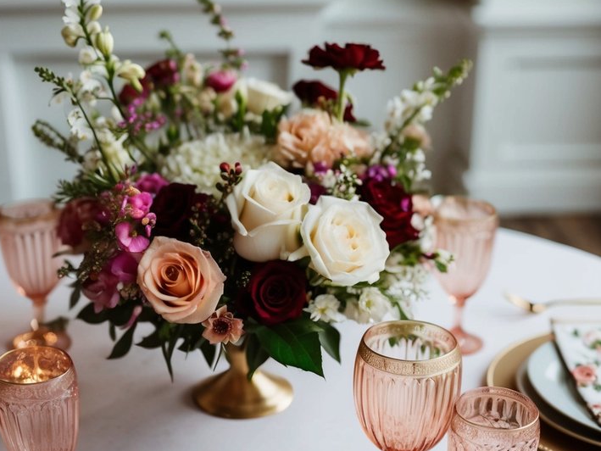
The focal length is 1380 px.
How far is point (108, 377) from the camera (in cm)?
146.5
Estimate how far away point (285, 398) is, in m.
1.41
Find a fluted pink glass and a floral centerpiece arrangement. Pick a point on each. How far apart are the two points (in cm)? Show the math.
Fluted pink glass: at (403, 420), depth ~ 114.7 cm
Floral centerpiece arrangement: at (236, 193), depth ~ 120.4 cm
Gap in the image plane ~ 23.8 cm
Depth gap = 120.4 - 114.7 = 5.7 cm
Straight-line distance = sqrt(gap in the image plane**2 + depth gap**2) = sqrt(23.8**2 + 5.7**2) = 24.5 cm
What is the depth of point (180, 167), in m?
1.35
